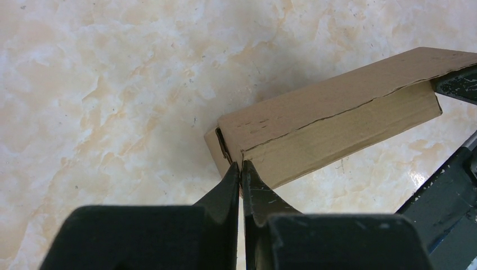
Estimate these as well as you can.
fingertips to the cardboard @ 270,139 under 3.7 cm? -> yes
